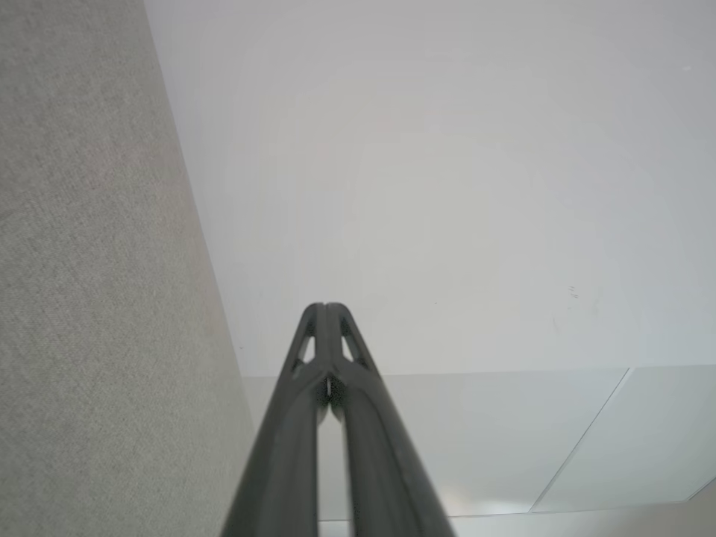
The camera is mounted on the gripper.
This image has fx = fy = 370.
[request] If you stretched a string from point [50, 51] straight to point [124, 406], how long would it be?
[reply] 199 mm
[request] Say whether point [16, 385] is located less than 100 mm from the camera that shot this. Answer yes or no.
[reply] no
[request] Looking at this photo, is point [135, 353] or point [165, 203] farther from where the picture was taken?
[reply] point [165, 203]
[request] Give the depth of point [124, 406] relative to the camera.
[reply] 213 mm
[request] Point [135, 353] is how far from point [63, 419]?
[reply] 62 mm
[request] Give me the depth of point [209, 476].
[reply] 361 mm
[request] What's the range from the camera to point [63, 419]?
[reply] 164 mm
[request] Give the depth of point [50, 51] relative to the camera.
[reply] 156 mm
